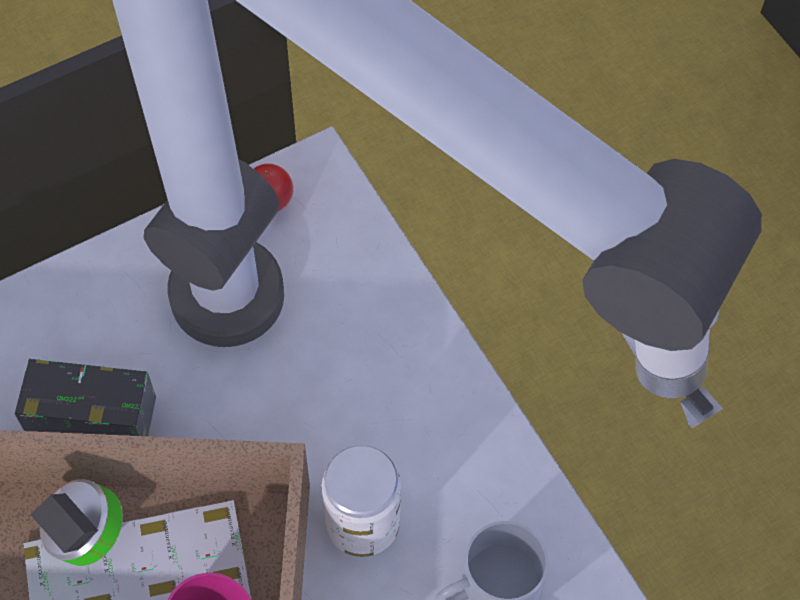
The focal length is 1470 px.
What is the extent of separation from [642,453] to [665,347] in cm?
150.2

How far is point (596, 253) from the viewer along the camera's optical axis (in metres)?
1.113

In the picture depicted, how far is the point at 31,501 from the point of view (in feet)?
5.206

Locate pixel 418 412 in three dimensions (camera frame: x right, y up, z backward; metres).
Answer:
(0.021, -0.126, -1.643)

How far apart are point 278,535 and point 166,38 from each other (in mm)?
587

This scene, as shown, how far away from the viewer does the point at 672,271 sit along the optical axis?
1070 mm

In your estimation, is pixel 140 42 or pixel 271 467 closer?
pixel 140 42

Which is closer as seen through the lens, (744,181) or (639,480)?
(639,480)

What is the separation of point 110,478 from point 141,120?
0.502m

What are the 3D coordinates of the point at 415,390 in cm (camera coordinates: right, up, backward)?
(1.8, -10.2, -165.6)

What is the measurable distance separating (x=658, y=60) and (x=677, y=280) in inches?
79.63

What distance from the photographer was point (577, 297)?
274.9 cm

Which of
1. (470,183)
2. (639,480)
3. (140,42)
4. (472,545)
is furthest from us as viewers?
(470,183)

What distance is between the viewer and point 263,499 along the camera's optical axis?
5.218 feet

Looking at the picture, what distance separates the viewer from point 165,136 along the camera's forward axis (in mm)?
1355

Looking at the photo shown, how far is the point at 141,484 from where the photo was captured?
1.587 m

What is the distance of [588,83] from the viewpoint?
117.27 inches
